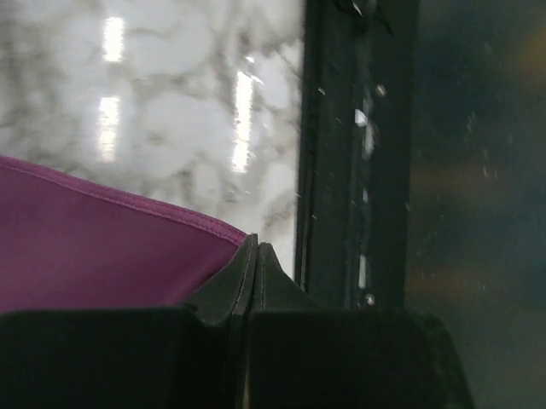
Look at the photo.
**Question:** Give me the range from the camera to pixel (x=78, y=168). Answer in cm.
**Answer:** 28.1

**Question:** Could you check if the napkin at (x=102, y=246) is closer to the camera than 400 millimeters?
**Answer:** yep

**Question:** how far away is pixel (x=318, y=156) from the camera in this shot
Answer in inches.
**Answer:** 14.2

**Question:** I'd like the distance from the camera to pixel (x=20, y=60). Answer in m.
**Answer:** 0.270

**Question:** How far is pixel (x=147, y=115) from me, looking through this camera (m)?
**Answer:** 0.302

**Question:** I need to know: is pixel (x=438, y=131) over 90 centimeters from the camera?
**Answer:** nope

